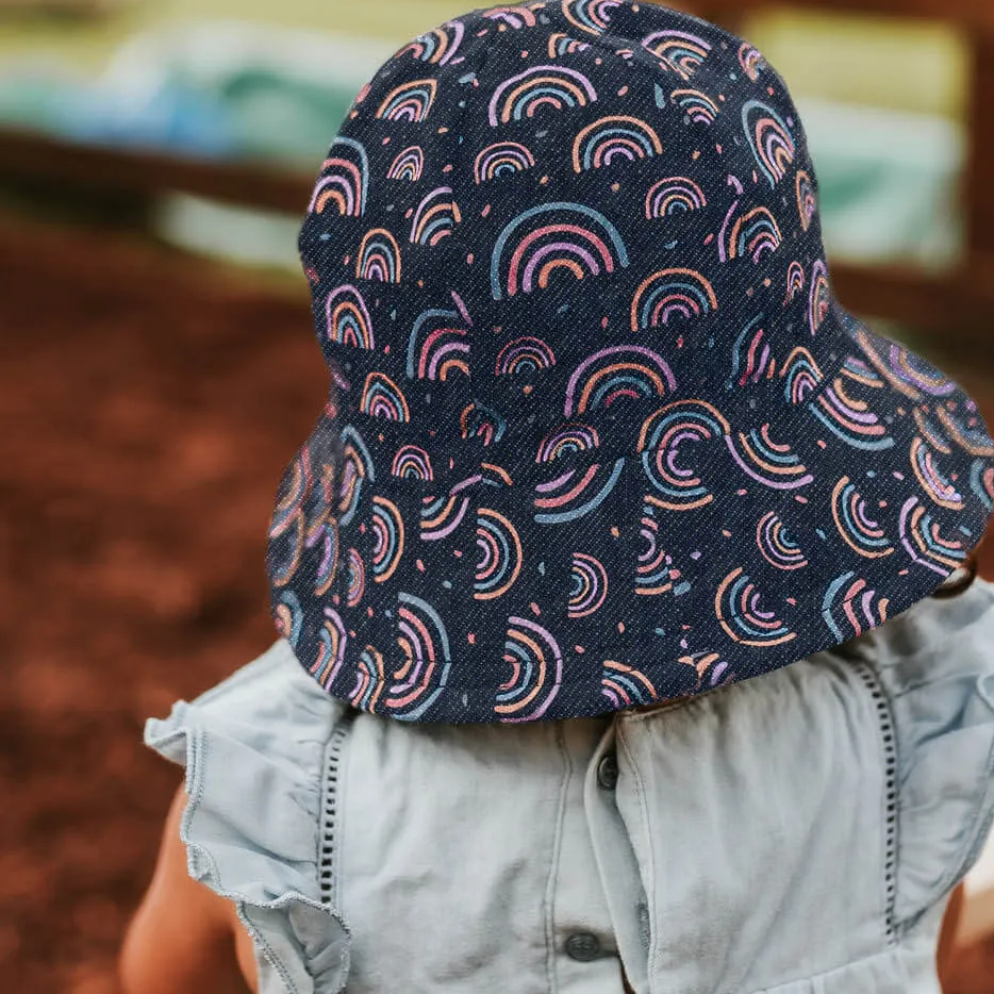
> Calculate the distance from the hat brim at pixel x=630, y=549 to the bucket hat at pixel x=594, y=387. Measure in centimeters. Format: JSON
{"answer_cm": 5.5}
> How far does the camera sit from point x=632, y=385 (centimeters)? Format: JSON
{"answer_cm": 81.9}
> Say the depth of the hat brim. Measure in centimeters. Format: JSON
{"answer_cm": 82.1}
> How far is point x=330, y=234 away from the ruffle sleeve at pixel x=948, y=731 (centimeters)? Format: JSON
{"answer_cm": 28.4}
